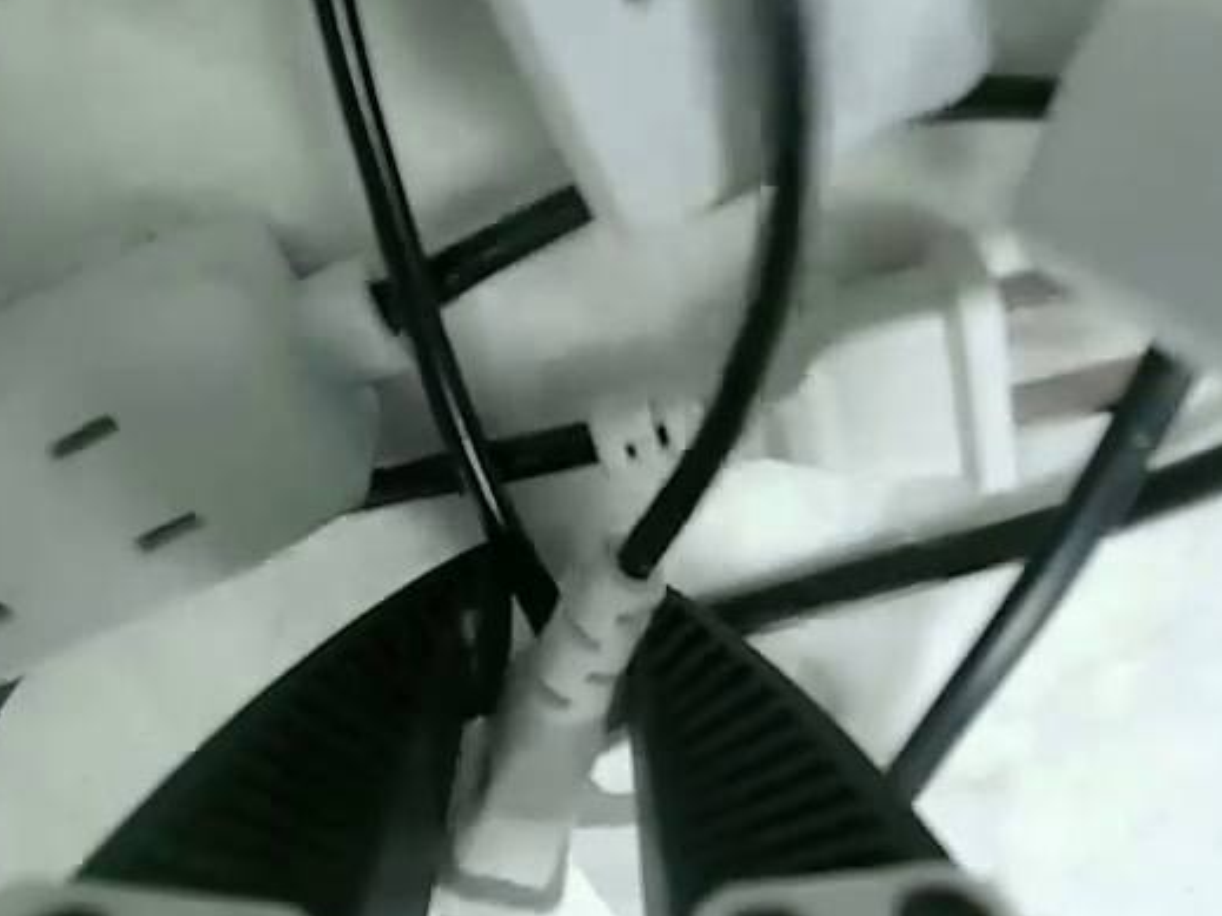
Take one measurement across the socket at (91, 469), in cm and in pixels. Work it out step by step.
Physical span ~ 3.2 cm
Opposite edges: (6, 309), (163, 602)
Span in the image = sqrt((163 - 6)**2 + (602 - 309)**2) = 332 px
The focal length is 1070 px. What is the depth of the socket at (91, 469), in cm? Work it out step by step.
Depth = focal length * physical span / span in the image = 1070 * 3.2 / 332 = 10.3 cm
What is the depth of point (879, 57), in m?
0.074
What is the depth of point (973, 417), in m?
0.099
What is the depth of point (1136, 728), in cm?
14.1
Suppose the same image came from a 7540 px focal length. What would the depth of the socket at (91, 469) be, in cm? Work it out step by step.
Depth = focal length * physical span / span in the image = 7540 * 3.2 / 332 = 72.7 cm
